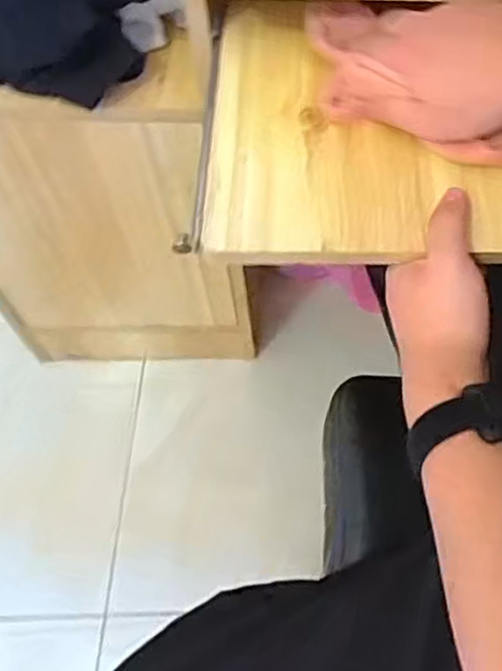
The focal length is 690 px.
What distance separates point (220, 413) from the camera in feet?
3.607

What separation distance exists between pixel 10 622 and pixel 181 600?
0.219m

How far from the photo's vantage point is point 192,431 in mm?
1074

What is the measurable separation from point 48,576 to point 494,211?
81.3 centimetres

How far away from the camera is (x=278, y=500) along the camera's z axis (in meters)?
1.007

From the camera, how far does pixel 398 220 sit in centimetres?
45.0

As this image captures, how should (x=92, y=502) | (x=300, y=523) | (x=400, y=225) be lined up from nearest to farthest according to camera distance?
(x=400, y=225), (x=300, y=523), (x=92, y=502)

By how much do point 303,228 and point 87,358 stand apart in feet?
2.469

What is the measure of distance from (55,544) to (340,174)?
761mm

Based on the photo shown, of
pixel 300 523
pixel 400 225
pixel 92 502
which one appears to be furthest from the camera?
pixel 92 502

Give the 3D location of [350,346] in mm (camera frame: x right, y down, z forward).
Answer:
(166, 12, 1132)

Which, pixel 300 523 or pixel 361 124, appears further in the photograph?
pixel 300 523

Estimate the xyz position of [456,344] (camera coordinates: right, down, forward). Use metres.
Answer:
(0.124, 0.004, 0.409)

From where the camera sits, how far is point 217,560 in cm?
93.9

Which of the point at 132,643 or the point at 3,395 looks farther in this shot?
the point at 3,395

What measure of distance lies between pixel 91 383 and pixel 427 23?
840 millimetres

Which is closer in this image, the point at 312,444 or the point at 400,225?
the point at 400,225

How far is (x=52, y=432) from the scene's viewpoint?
1.122 metres

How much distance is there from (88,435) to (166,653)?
2.109 ft

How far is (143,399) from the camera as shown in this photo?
109.8 centimetres

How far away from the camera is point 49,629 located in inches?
39.36

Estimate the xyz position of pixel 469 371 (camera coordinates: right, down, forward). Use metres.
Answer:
(0.130, 0.020, 0.406)

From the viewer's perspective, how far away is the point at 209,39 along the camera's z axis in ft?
1.705
